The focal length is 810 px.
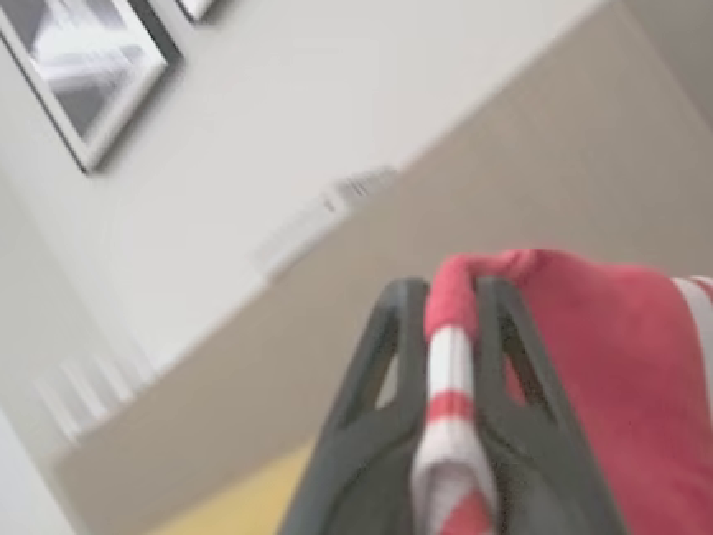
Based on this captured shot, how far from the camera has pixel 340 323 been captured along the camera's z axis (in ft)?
3.463

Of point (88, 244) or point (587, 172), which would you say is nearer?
point (587, 172)

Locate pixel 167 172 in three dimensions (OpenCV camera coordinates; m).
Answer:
(-0.368, -0.190, 1.637)

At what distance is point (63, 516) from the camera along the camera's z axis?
5.775 ft

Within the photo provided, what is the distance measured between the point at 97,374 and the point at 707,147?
1500 millimetres

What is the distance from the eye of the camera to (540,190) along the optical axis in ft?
2.636

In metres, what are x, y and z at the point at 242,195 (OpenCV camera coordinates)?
(-0.204, -0.134, 1.512)

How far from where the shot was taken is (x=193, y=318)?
1724 mm

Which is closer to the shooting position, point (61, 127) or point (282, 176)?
point (282, 176)

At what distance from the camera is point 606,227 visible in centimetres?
76.9

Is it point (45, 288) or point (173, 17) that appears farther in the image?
point (45, 288)

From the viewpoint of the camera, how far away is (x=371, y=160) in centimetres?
129.3

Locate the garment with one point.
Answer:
(679, 471)

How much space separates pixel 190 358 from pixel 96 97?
2.085 ft

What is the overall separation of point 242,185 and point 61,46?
50.4 cm

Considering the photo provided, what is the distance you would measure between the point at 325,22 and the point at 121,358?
3.308 feet

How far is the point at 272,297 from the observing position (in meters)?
1.130

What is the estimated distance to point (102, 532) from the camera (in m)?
1.692
